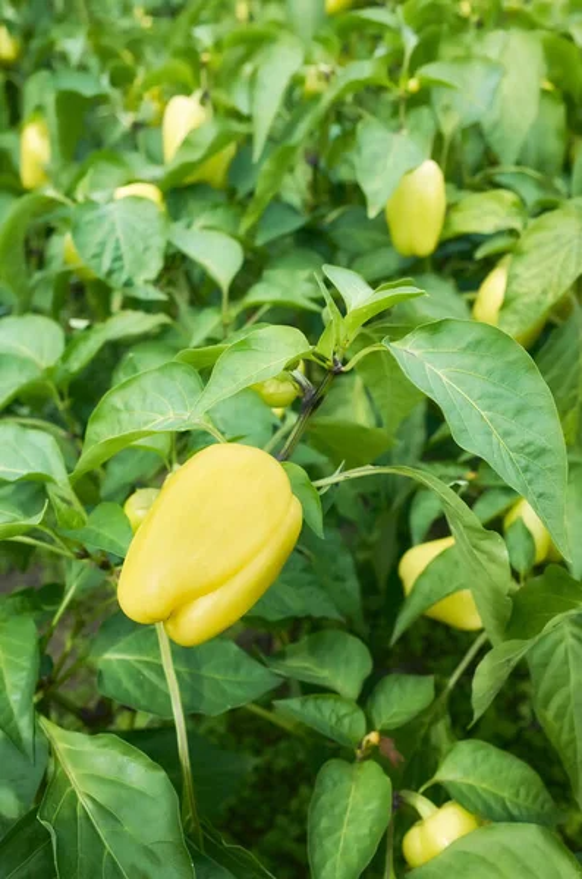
What's the distance between the surface at [477, 334] and the surface at [522, 535]? A rough figure will do.
Roughly 19 cm in a straight line.
Of the two, the broad green leaf located at [494, 408] and the surface at [225, 667], which is closest to the camera?
The broad green leaf located at [494, 408] is closer to the camera.
In terms of distance from the camera, does the surface at [352, 733] exceed the large yellow pepper located at [210, 542]?
yes
Give me the depth of the plant stem located at [179, 737]. A rough figure will do.
About 63 cm.
what is distance of the surface at [522, 535] to the camera
A rough figure will do.
74 cm or so.
depth of the surface at [477, 334]
A rough figure will do.
Roughly 59 cm from the viewpoint.
Work out how far the broad green leaf located at [494, 408] is from the plant stem located at [179, 737]. A rough figure will do.
Approximately 22 cm.
